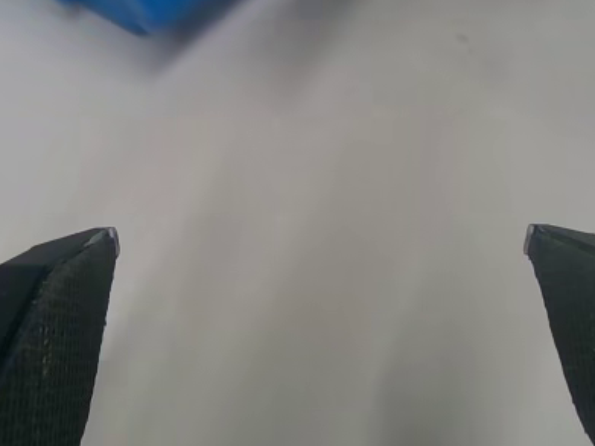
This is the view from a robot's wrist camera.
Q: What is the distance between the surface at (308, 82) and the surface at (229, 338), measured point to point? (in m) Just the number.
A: 0.107
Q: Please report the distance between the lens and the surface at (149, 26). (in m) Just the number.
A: 0.192
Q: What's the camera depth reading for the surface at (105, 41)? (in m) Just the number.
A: 0.241
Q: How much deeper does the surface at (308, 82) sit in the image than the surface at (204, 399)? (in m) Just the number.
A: 0.071
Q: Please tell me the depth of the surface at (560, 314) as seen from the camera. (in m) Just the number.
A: 0.095
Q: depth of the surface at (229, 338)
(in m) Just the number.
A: 0.174
